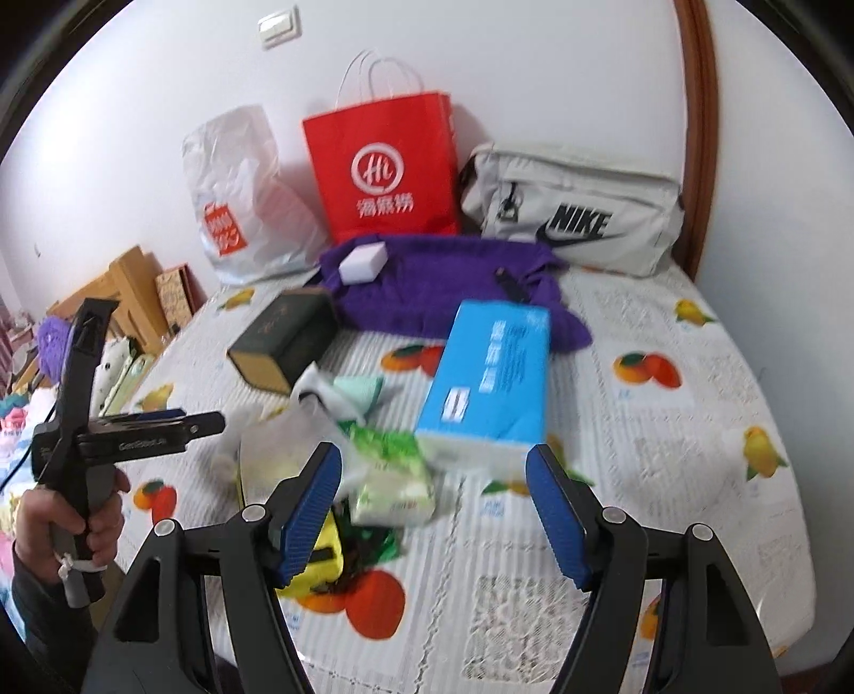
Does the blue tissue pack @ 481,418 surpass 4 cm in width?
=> Yes.
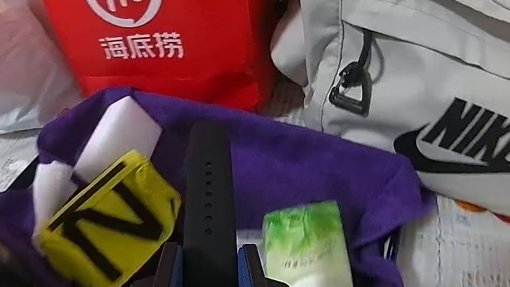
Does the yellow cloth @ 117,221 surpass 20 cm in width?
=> No.
